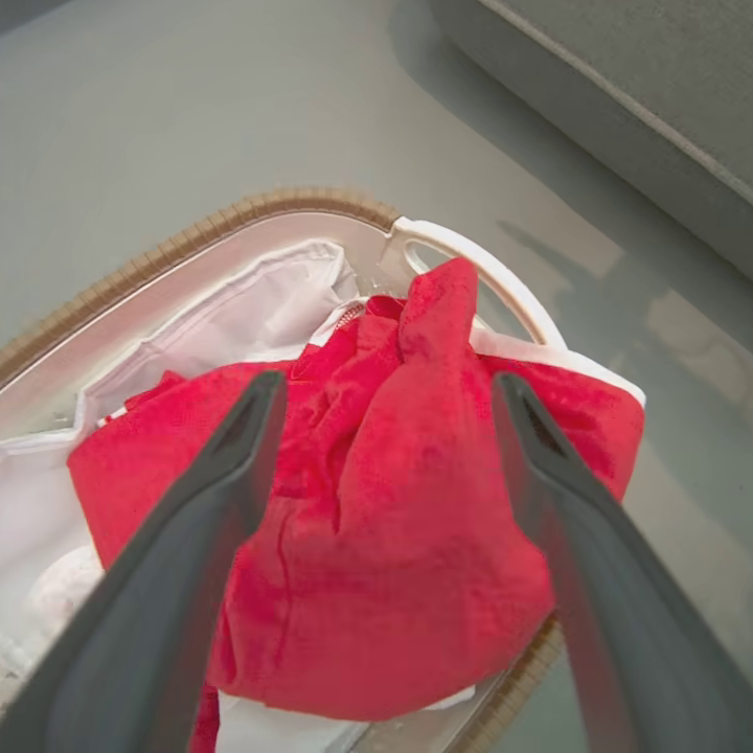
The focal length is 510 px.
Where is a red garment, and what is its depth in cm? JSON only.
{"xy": [386, 605], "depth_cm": 16.5}
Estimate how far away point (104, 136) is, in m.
0.415
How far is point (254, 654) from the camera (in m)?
0.174
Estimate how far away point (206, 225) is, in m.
0.234
